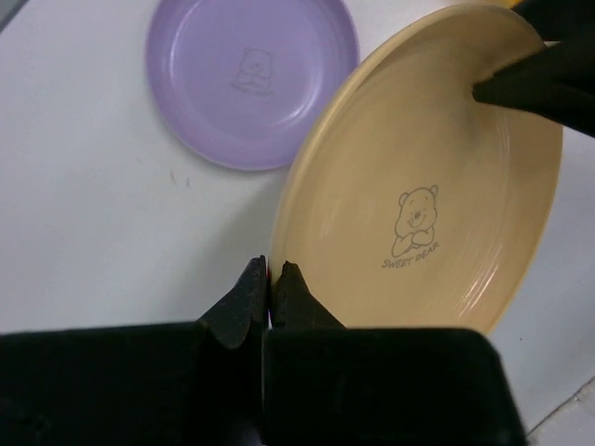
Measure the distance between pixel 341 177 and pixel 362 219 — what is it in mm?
26

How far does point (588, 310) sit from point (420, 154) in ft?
1.162

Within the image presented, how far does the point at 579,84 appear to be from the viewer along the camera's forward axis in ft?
0.490

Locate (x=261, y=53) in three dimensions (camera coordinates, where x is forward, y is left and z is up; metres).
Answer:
(0.365, 0.034, 0.164)

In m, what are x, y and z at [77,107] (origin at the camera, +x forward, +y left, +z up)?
(0.377, 0.220, 0.116)

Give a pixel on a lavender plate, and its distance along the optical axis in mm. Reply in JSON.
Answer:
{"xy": [251, 74], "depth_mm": 367}

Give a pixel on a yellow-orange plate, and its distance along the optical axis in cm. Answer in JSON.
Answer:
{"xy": [422, 185], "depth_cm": 19.4}

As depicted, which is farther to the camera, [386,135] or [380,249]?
[380,249]

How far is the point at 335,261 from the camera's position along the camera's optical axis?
6.81 inches

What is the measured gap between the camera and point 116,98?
0.375 metres

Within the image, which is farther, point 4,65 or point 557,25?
point 4,65

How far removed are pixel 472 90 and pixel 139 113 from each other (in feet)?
1.031

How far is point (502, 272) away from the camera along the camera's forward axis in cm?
23.2

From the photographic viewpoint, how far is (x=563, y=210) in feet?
1.265

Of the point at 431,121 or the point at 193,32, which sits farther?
the point at 193,32

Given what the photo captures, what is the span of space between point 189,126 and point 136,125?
58 millimetres

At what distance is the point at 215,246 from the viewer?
39.3cm

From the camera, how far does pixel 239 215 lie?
0.390 m

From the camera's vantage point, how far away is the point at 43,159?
0.384m
